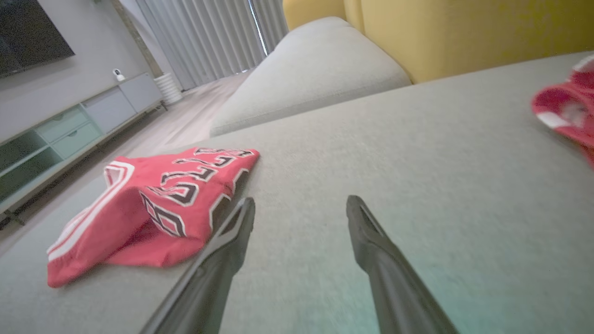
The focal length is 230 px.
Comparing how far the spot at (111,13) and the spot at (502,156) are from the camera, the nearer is the spot at (502,156).
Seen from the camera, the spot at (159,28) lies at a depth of 3.27m.
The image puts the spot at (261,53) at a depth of 3.45m.
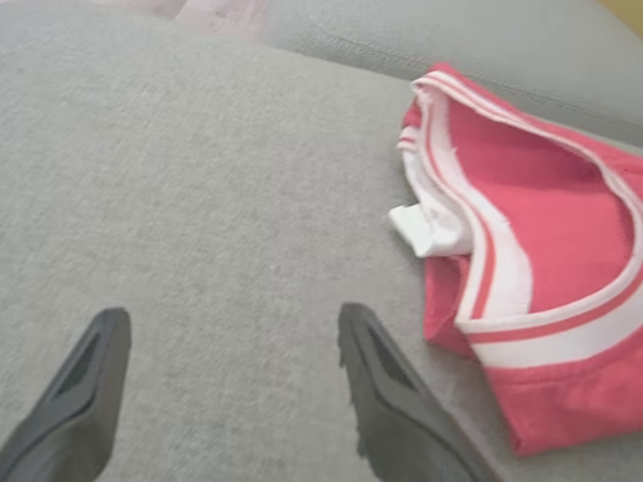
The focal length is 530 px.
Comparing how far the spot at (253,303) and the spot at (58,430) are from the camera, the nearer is the spot at (58,430).
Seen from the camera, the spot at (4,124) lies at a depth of 0.23m.
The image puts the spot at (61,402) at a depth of 0.07m.
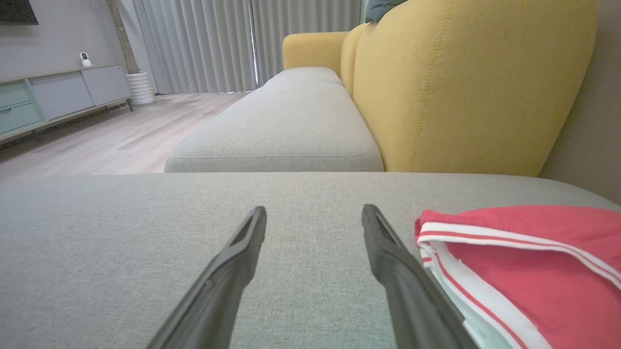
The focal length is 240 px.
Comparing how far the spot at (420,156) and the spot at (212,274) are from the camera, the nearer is the spot at (212,274).
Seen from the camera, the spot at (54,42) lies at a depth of 2.06m.
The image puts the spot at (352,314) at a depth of 0.17m.
